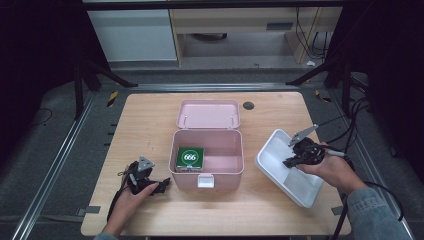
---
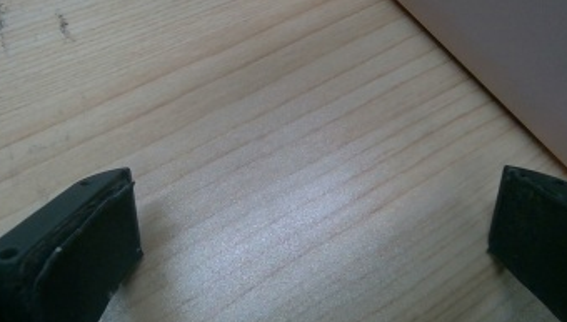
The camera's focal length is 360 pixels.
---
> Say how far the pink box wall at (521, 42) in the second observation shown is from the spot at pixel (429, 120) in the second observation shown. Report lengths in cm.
3.4 cm.
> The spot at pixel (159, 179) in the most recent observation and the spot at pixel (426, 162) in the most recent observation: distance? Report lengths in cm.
8.5 cm.
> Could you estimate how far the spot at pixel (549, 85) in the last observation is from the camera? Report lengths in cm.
10.9 cm.
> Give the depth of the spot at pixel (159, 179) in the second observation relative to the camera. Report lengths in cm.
11.2 cm.
